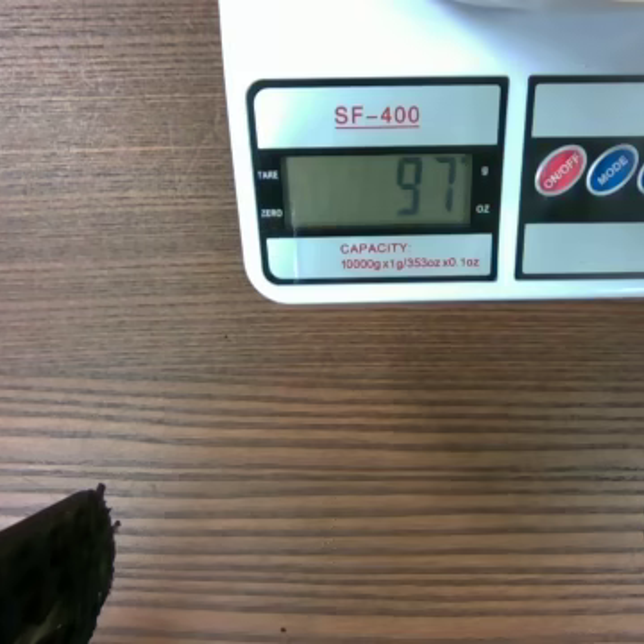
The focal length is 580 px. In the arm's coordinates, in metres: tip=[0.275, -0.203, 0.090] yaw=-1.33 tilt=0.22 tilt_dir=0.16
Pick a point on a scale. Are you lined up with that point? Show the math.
Scale: at (491, 152)
Going straight down, the gripper lands at: (387, 352)
Error right in the image ≈ 0.027 m
Error up in the image ≈ 0.063 m
Image right, in the arm's axes = (cos(yaw), sin(yaw)) = (cos(-1.33), sin(-1.33)) = (0.238, -0.971)
Image up, in the arm's axes = (-sin(yaw), cos(yaw)) = (0.971, 0.238)
Move = error right * image right + error up * image up = 0.027 * (0.238, -0.971) + 0.063 * (0.971, 0.238) = (0.068, -0.011) m
Target = tip + move = (0.275, -0.203) + (0.068, -0.011) = (0.343, -0.214) m
Distance to move = sqrt(0.068^2 + (-0.011)^2) = 0.069 m
Lined up (within 0.02 m)? 0.069 >= 0.02, so no
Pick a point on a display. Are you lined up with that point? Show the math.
Display: at (383, 190)
Going straight down, the gripper lands at: (387, 352)
Error right in the image ≈ -0.002 m
Error up in the image ≈ 0.053 m
Image right, in the arm's axes = (cos(yaw), sin(yaw)) = (cos(-1.33), sin(-1.33)) = (0.238, -0.971)
Image up, in the arm's axes = (-sin(yaw), cos(yaw)) = (0.971, 0.238)
Move = error right * image right + error up * image up = -0.002 * (0.238, -0.971) + 0.053 * (0.971, 0.238) = (0.051, 0.015) m
Target = tip + move = (0.275, -0.203) + (0.051, 0.015) = (0.326, -0.188) m
Distance to move = sqrt(0.051^2 + 0.015^2) = 0.053 m
Lined up (within 0.02 m)? 0.053 >= 0.02, so no
